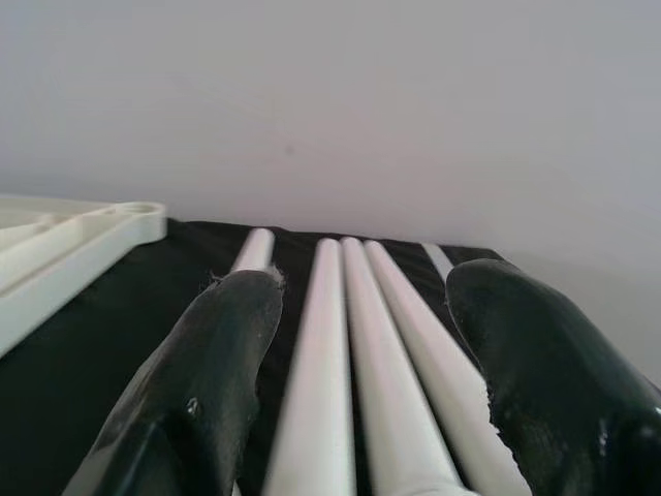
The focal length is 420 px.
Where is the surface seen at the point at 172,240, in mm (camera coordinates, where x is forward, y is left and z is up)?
(533, 207, 8)

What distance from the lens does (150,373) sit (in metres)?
0.061

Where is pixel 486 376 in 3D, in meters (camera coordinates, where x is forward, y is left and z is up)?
(0.081, -0.030, -0.025)

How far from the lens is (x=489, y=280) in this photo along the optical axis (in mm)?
89

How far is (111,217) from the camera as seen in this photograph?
457 millimetres

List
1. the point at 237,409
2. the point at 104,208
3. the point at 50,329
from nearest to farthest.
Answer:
1. the point at 237,409
2. the point at 50,329
3. the point at 104,208

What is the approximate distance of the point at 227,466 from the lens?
6.5cm

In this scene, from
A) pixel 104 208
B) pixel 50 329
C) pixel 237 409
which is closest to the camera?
pixel 237 409

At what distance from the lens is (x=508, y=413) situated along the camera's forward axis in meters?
0.072

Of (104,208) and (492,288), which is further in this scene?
(104,208)

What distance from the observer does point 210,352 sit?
0.216ft

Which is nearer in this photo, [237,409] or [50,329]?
[237,409]

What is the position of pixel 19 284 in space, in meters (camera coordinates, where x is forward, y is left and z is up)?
(0.343, 0.262, -0.031)

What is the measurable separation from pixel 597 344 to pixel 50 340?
14.65 inches

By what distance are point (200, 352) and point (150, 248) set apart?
485 mm

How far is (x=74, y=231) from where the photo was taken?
0.418m

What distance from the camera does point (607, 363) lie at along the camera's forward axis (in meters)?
0.062

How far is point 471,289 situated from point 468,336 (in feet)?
0.033

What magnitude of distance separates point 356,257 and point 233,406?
404mm

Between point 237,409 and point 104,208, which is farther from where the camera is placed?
point 104,208

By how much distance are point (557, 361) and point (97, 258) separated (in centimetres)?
44.9

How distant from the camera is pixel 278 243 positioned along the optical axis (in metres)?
0.565

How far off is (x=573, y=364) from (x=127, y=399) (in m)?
0.068
